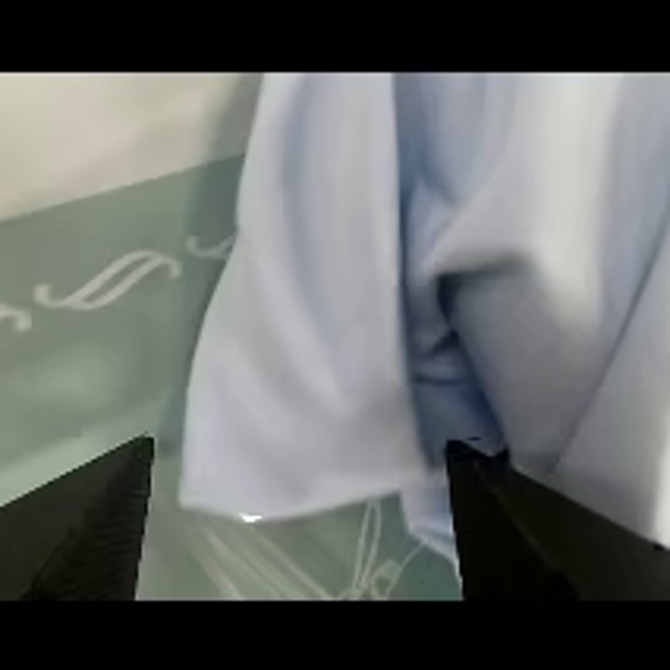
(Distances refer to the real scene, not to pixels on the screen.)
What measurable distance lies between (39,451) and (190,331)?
0.043 m

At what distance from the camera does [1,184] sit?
147 millimetres

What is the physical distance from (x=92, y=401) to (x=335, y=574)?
9.5cm

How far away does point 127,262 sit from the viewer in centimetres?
16.5

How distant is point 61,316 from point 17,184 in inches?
1.12

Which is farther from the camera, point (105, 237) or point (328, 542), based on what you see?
point (328, 542)

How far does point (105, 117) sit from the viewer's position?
0.156 metres

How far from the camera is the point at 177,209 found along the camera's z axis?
6.66 inches

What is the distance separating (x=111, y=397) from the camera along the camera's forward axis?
16.9 cm

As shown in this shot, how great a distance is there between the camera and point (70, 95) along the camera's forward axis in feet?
0.495

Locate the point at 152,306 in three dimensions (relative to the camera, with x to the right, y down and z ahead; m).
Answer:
(-0.041, -0.006, 0.170)

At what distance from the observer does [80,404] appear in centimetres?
16.5

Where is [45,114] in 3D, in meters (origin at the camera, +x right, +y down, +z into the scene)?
(-0.057, -0.044, 0.149)

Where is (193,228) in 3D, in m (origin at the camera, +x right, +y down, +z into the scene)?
(-0.032, -0.024, 0.172)

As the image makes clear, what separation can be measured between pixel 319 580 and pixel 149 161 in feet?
0.418

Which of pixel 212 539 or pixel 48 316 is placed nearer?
pixel 48 316

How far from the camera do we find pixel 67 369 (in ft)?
0.531

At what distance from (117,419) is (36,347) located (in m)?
0.026

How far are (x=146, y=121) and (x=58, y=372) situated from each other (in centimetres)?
5.7

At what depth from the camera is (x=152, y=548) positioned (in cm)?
18.3
